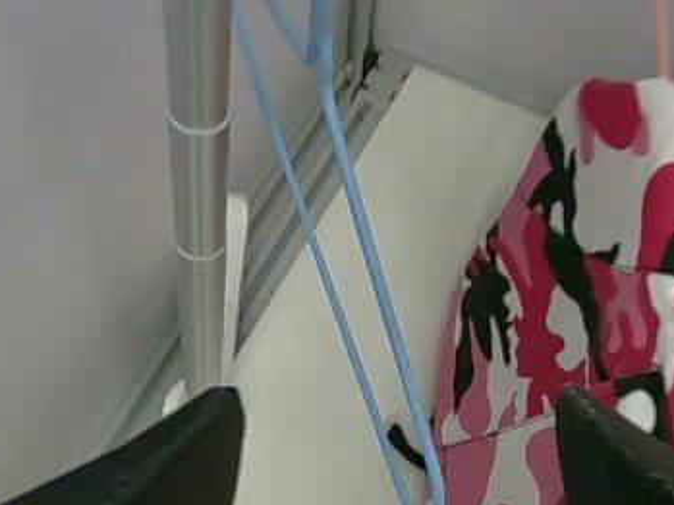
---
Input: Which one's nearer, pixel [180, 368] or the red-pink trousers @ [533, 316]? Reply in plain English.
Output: Should be the red-pink trousers @ [533, 316].
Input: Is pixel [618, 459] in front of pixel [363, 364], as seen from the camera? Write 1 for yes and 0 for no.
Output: 1
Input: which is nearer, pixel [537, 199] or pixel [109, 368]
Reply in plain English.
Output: Pixel [537, 199] is in front.
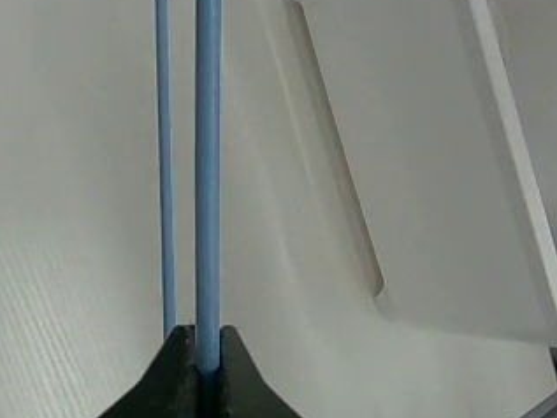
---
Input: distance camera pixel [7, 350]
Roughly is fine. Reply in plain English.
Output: Close to 14 inches.
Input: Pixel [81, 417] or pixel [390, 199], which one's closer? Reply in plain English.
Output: It looks like pixel [81, 417] is nearer.
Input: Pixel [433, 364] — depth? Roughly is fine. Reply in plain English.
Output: Estimated at 23 inches.
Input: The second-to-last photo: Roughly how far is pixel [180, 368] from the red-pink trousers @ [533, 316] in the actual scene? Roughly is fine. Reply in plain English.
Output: Looks like 11 inches.
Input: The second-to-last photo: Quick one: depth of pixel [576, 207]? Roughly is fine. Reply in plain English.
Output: Looks like 17 inches.
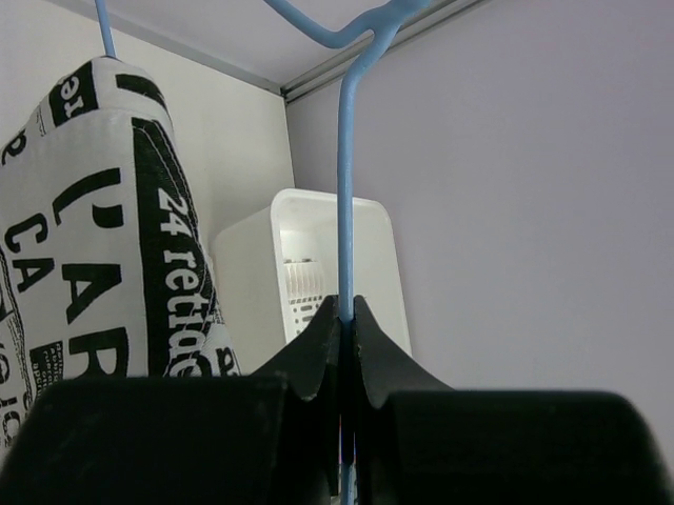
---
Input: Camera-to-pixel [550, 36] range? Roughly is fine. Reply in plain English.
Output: It's roughly 22 inches from the lens.
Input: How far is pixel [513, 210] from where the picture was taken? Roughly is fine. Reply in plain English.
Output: Estimated at 24 inches.
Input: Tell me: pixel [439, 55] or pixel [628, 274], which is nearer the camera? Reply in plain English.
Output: Pixel [628, 274] is nearer the lens.
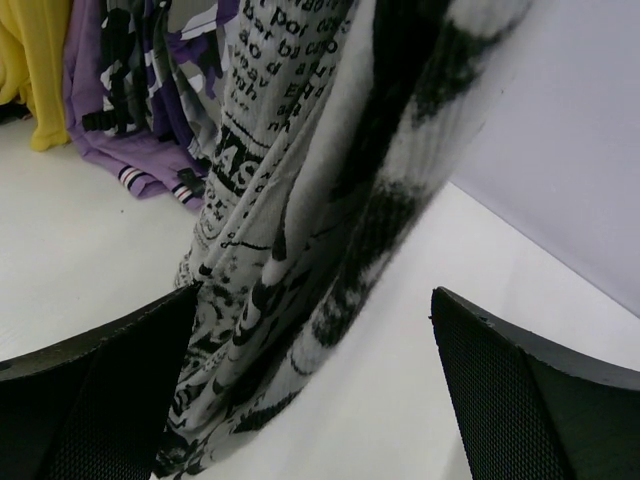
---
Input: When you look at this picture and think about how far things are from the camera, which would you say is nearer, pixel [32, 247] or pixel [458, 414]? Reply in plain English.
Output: The closer one is pixel [458, 414].
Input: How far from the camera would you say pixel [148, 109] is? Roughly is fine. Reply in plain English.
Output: Estimated at 15 inches.
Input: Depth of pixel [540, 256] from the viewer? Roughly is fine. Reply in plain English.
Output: About 23 inches.
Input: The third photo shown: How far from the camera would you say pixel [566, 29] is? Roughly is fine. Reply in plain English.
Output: It's about 22 inches away.
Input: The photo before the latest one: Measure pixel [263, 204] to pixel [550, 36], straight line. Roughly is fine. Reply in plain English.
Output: The distance is about 20 inches.
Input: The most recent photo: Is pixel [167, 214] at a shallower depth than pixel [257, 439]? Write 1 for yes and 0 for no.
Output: 0
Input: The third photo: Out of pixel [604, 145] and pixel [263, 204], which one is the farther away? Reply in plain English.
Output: That would be pixel [263, 204].
